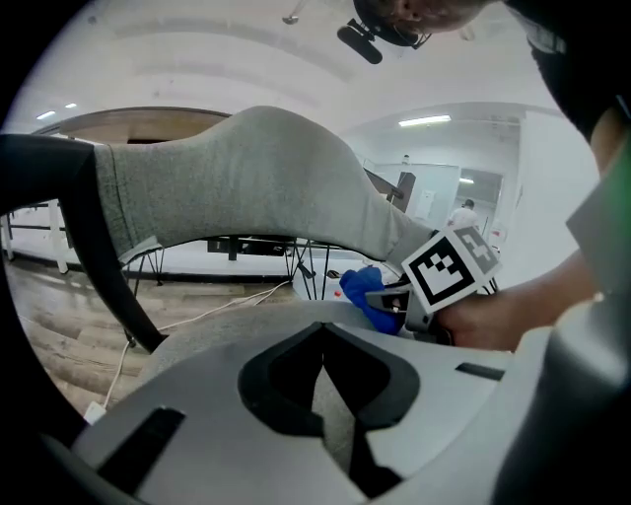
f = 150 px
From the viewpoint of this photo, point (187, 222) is 0.159 metres away.
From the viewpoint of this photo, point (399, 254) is 0.299 metres away.
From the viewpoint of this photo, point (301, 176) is 0.277 metres away.
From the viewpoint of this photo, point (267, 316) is 0.204 metres away.
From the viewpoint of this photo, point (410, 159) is 3.028 metres away.
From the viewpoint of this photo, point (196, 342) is 0.125 metres away.
